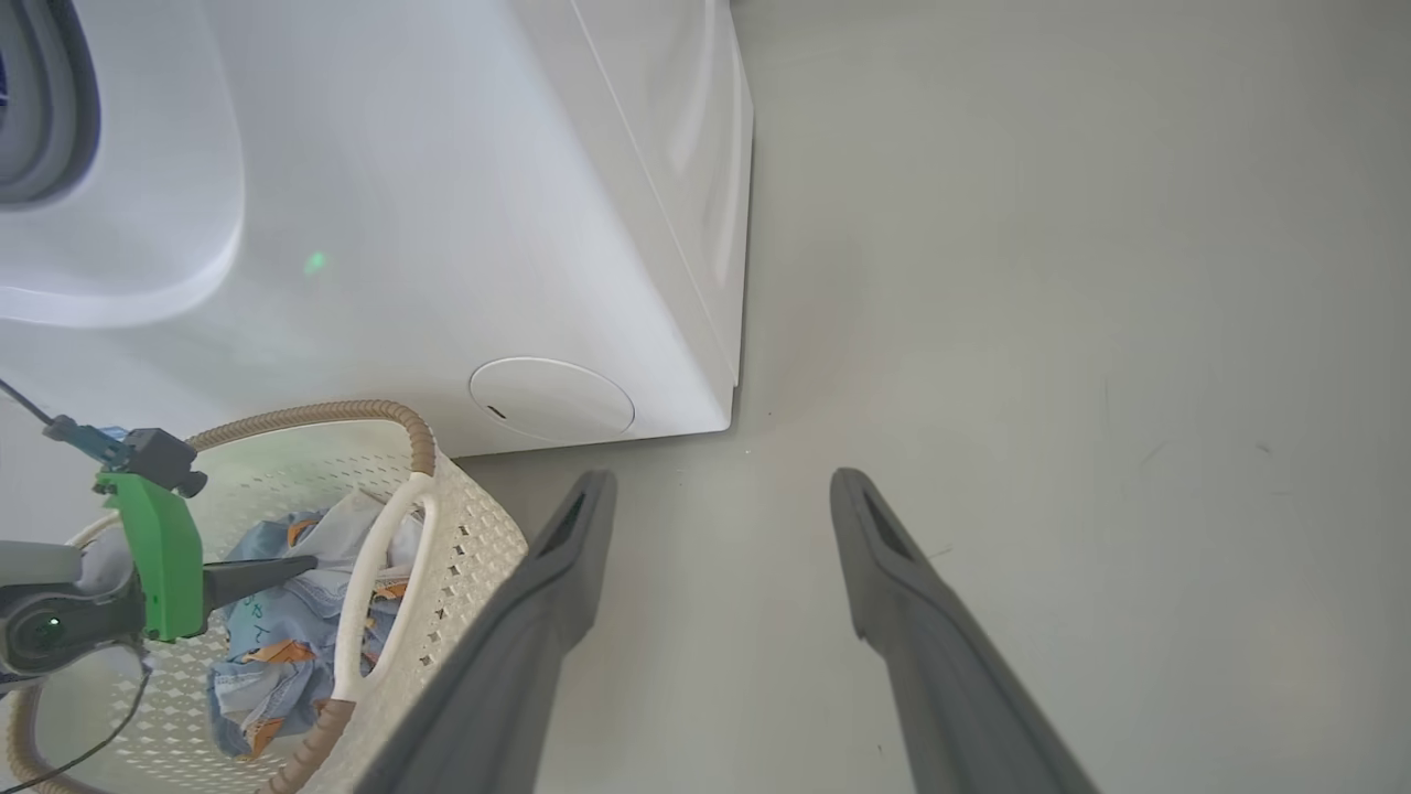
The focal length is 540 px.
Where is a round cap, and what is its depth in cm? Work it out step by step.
Position in the image: (551, 398)
Edges: (472, 374), (630, 427)
Size in pixels = √((630 − 472)² + (427 − 374)²) = 167 px
True size ≈ 11.0 cm
Distance from the camera = focal length × true size / size in pixels = 540 × 11.0 / 167 = 35.6 cm
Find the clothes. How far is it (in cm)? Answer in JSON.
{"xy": [275, 640], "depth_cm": 35.5}
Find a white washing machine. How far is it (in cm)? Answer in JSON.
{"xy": [442, 222], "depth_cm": 23.2}
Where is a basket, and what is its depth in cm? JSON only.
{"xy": [474, 539], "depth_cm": 31.7}
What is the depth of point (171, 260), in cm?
28.4
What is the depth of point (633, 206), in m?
0.246
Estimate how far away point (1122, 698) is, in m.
0.249
